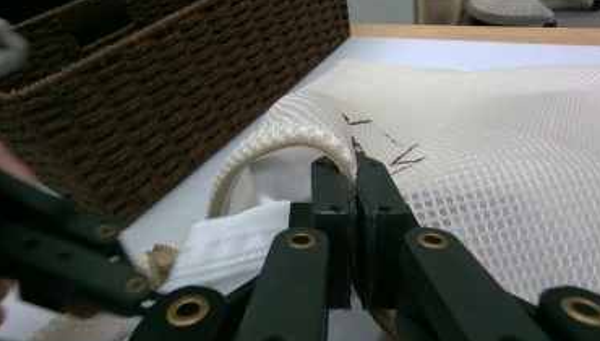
- Pick the nearer of point x=185, y=39 and point x=101, y=257. Answer in a sentence.
- Point x=101, y=257 is closer to the camera.
- Pick the nearer of point x=399, y=289 and point x=195, y=120. Answer in a sentence.
- Point x=399, y=289 is closer to the camera.
- Pick the nearer of point x=257, y=69 and point x=336, y=203. Answer in a sentence.
- Point x=336, y=203 is closer to the camera.
- How far is point x=424, y=41 from where the picture was taken (meters)? Answer in a sentence.
- Its depth is about 0.415 m.
